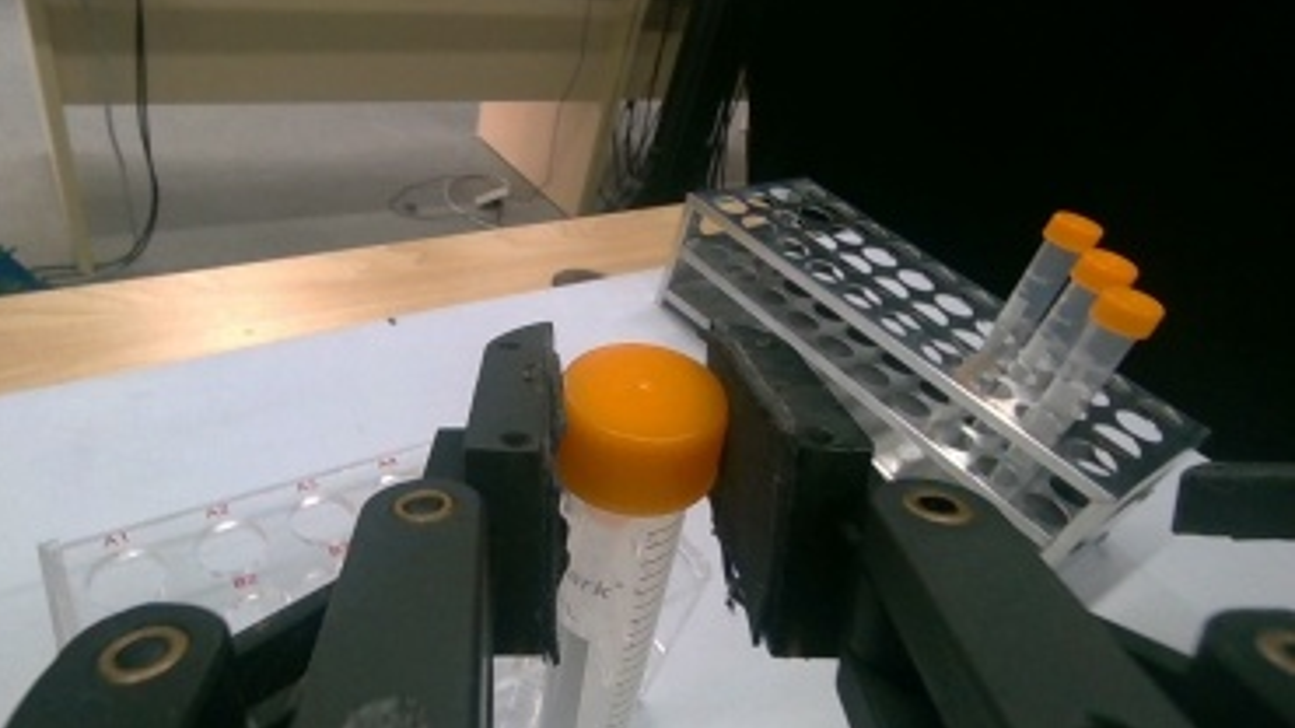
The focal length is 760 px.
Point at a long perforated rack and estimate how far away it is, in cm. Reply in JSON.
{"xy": [792, 264], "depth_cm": 37.8}
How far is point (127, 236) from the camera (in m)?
1.566
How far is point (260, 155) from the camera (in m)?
1.988
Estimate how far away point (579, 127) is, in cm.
189.1
